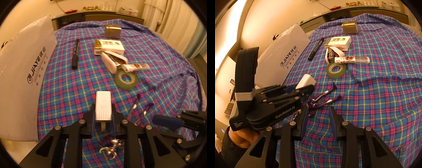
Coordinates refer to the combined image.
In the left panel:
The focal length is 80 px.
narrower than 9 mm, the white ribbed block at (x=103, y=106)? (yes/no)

no

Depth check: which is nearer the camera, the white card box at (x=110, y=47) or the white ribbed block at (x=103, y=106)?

the white ribbed block

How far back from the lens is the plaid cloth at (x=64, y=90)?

142 mm

